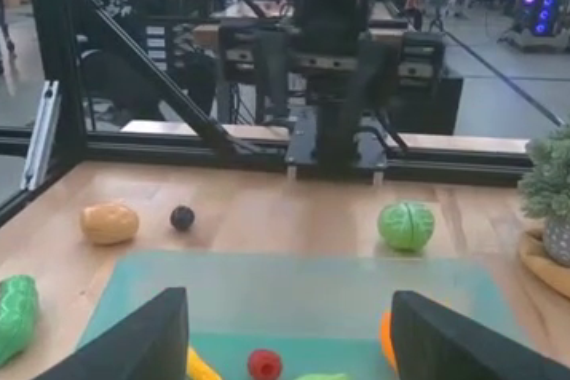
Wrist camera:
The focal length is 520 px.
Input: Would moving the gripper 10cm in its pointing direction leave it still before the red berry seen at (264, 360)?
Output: yes
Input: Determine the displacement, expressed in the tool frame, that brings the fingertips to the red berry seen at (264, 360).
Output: right 0.5cm, down 14.0cm and forward 19.7cm
